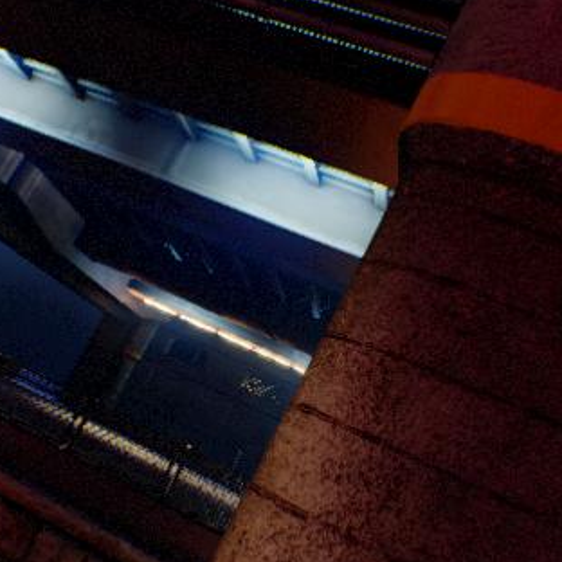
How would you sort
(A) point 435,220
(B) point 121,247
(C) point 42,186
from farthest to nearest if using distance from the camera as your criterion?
(B) point 121,247 → (C) point 42,186 → (A) point 435,220

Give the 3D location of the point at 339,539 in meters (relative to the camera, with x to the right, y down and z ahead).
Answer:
(0.25, 1.08, 2.27)

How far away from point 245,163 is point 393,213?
40.3ft

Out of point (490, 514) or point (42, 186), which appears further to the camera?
point (42, 186)

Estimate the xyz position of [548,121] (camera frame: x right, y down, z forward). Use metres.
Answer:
(1.28, -0.74, 2.78)

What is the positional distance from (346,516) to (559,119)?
6.86 feet

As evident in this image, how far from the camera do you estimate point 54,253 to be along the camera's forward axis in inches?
1130

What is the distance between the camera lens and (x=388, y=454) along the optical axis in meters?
2.37

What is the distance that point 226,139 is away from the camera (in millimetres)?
15218

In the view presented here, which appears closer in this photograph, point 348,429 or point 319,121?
point 348,429

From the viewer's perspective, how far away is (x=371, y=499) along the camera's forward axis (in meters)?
2.30

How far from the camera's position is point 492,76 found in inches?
117

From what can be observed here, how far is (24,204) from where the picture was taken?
25.5 m

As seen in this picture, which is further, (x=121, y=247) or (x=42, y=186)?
(x=121, y=247)

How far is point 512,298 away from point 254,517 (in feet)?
4.97

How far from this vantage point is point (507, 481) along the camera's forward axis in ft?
7.29

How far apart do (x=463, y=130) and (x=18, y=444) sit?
41.6 ft

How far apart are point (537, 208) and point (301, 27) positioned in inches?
262

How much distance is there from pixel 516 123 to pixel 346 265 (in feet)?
37.2

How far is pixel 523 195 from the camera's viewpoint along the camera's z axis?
8.92 feet

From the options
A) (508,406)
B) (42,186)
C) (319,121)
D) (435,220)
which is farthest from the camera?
(42,186)

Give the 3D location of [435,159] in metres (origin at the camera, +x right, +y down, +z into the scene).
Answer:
(0.78, -0.59, 2.95)

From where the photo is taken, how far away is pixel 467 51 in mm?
3113
